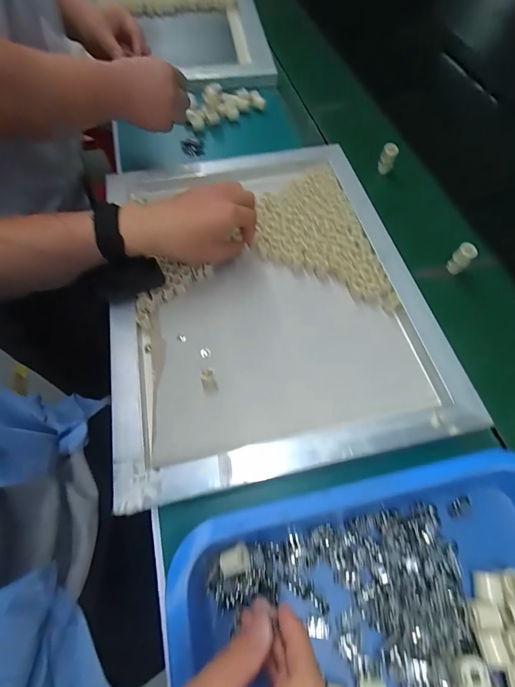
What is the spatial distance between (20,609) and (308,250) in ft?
1.52

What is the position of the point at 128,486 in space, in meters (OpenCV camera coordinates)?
(-0.116, 0.129, 0.316)

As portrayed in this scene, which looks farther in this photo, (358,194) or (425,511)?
(358,194)

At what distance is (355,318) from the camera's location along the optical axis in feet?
1.42

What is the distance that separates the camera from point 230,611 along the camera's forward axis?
0.923 feet

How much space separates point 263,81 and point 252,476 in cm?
78.0

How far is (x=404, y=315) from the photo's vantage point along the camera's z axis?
1.370 feet

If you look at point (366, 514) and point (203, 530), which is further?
point (366, 514)

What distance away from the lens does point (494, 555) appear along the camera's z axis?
30.9 cm

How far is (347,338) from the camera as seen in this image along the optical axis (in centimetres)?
43.1

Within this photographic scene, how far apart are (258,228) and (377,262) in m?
0.16

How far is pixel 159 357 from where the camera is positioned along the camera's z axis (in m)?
0.42

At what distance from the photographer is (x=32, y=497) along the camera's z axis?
14.24 inches

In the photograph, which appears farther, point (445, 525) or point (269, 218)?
point (269, 218)

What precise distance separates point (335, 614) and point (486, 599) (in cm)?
12.0

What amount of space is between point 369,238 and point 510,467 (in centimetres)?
30.7

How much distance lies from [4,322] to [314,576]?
0.63m

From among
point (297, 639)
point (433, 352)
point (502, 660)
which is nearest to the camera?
point (297, 639)

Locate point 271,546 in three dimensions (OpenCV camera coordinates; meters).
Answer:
(0.012, 0.176, 0.304)

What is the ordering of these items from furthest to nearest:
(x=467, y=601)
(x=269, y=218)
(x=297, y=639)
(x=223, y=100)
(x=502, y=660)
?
(x=223, y=100) → (x=269, y=218) → (x=467, y=601) → (x=502, y=660) → (x=297, y=639)

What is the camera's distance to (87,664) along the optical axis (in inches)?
15.39

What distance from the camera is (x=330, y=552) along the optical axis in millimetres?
302

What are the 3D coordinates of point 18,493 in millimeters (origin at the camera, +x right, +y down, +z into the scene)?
(-234, 147, 343)
